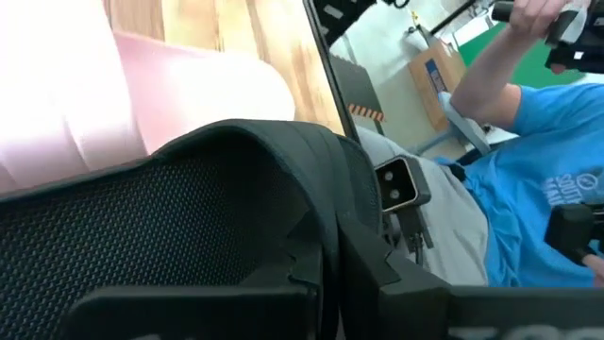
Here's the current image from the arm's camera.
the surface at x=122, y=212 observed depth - 4 inches.
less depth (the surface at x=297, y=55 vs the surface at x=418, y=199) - The surface at x=418, y=199.
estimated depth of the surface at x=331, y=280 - 3 inches.
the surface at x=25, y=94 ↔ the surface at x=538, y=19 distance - 26 inches.
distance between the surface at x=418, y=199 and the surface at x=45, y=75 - 10 inches.
